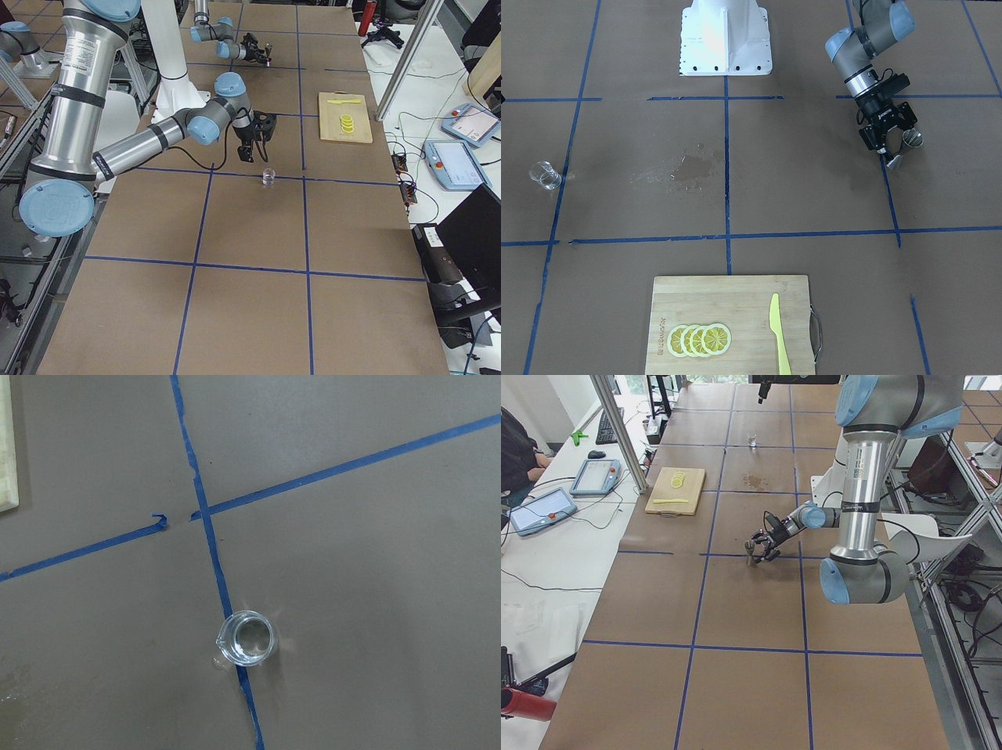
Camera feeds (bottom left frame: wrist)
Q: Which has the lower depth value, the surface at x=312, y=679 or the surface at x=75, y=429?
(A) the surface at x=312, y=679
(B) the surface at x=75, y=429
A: A
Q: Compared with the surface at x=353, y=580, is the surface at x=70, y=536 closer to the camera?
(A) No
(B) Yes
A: A
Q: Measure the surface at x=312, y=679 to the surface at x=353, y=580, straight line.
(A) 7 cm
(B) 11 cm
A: B
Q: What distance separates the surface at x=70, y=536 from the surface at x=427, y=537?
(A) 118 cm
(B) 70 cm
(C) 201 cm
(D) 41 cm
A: D
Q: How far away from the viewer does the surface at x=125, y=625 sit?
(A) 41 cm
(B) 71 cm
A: A
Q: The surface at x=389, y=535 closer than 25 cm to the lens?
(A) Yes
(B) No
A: B
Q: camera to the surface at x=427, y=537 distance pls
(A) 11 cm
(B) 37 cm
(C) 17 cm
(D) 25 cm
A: B
